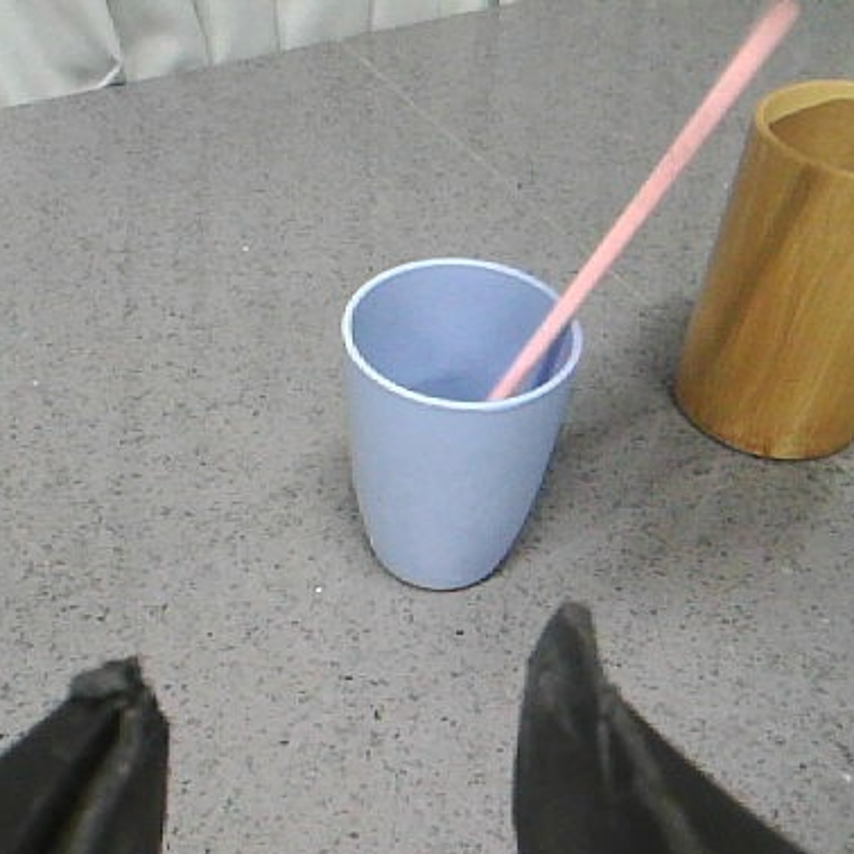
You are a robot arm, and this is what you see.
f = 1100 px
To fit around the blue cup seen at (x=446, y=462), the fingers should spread 7.0 centimeters.
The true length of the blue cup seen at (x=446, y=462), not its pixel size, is 11.8 centimeters.
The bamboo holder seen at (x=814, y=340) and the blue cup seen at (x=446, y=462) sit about 17.3 centimeters from each other.
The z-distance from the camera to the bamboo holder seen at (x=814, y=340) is 43.0 centimeters.
